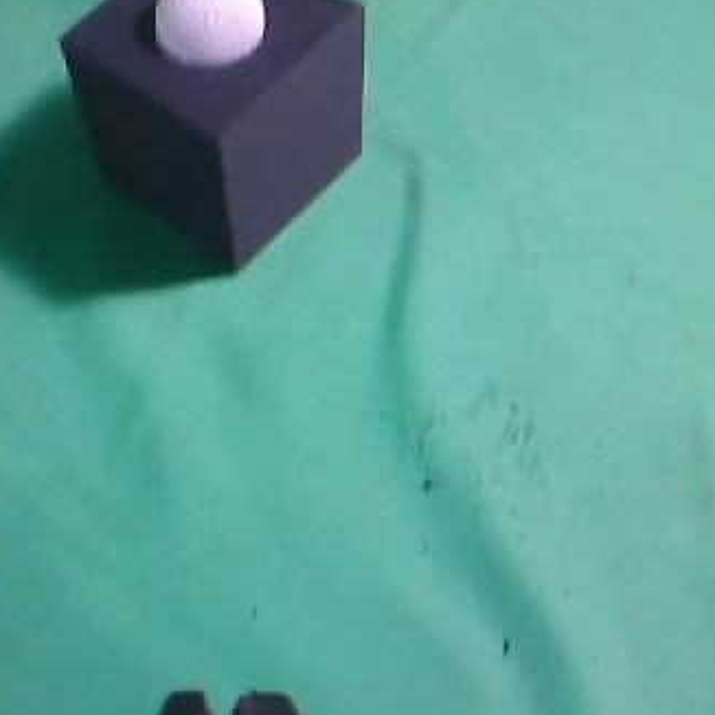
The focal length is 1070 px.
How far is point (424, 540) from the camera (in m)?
0.386
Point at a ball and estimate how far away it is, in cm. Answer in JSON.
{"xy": [211, 16], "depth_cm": 38.0}
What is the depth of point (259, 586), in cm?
38.4
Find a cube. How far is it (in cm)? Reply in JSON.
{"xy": [244, 126], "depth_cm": 38.0}
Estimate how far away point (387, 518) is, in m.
0.391
